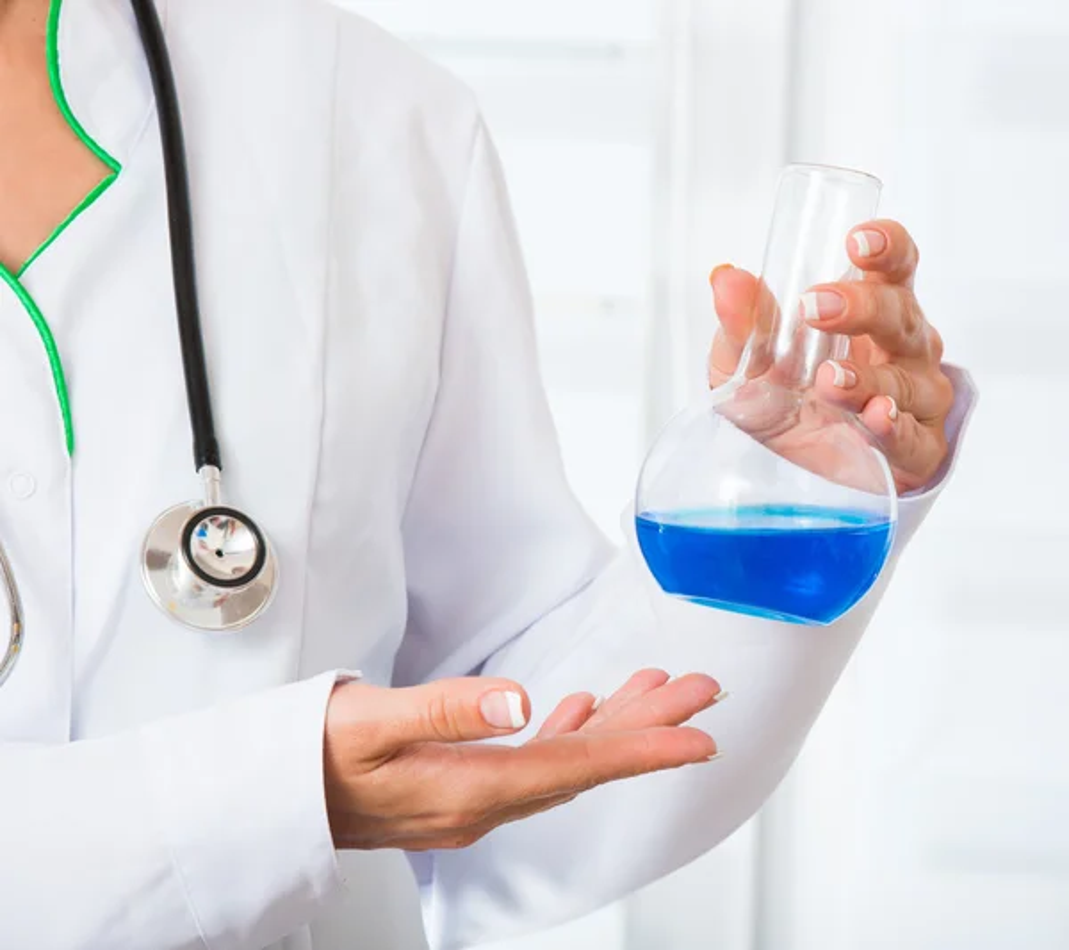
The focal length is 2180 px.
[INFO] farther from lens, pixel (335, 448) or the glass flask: Pixel (335, 448).
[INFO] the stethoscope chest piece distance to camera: 722 mm.
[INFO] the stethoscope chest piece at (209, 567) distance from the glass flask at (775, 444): 195 mm.
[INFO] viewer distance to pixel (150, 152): 773 mm.
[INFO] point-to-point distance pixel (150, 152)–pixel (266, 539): 145 mm.
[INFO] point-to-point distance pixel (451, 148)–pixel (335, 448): 146 mm.
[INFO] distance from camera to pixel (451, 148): 855 mm.
